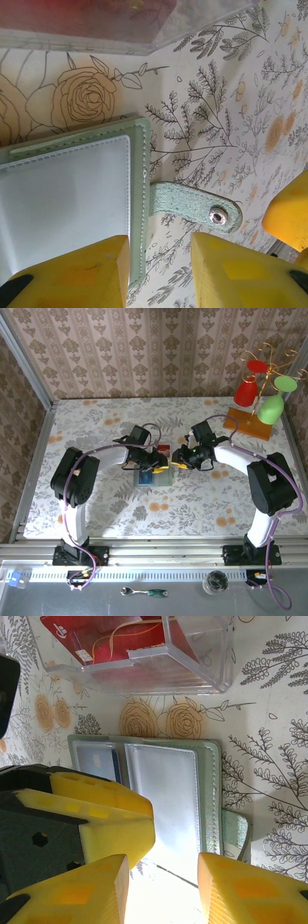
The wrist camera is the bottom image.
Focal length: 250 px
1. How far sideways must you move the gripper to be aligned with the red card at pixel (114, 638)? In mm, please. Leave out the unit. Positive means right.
-24
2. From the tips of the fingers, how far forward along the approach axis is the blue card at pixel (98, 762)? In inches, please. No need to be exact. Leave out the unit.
5
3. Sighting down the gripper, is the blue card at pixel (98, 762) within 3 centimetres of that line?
No.
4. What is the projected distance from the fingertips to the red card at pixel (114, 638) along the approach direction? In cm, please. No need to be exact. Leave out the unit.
7
